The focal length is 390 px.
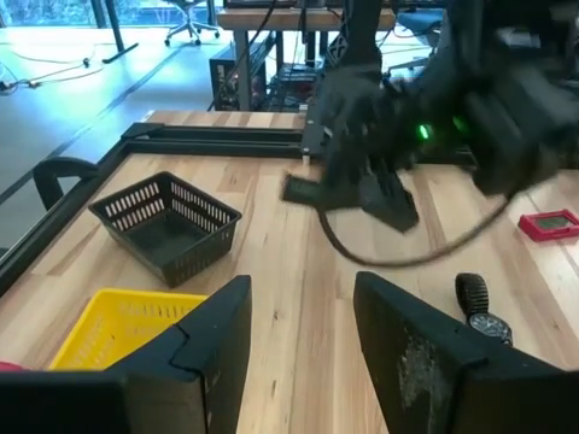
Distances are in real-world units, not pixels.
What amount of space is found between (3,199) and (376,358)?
256.4 cm

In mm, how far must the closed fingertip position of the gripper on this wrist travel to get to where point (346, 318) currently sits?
290

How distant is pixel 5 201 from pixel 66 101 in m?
1.479

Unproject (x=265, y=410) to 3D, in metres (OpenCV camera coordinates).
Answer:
(-0.019, 0.157, 0.313)

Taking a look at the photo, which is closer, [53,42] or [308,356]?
[308,356]

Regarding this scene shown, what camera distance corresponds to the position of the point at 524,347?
358 mm

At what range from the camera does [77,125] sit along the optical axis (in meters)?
2.825

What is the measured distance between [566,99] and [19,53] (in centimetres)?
529.7

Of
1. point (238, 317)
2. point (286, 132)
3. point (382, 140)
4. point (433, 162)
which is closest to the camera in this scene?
point (238, 317)

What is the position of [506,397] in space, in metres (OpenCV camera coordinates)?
(0.027, 0.023, 0.050)

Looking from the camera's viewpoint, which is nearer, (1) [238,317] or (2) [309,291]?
(1) [238,317]

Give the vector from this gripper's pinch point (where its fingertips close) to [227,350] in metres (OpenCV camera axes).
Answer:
(-0.016, 0.004, -0.039)

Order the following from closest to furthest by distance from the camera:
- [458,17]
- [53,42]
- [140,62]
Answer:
[458,17], [140,62], [53,42]

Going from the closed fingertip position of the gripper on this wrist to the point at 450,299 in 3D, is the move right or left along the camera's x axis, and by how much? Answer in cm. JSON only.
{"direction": "right", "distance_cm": 15.8}

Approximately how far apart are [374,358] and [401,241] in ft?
1.316

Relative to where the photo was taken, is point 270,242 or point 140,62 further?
point 140,62

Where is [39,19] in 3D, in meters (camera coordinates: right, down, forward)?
(-2.949, -2.325, 4.447)

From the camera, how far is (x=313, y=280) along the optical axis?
42.6cm

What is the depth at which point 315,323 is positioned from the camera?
380mm

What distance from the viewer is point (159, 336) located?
6.7cm

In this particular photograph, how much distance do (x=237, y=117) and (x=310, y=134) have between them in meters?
0.193

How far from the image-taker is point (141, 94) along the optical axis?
326.7cm

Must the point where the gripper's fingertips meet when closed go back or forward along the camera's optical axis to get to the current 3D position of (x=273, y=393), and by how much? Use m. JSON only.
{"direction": "forward", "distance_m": 0.214}

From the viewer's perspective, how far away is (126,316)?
34.7 centimetres

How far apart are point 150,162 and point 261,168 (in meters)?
0.188

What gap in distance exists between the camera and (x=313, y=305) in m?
0.398

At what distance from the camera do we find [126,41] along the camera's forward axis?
4485mm
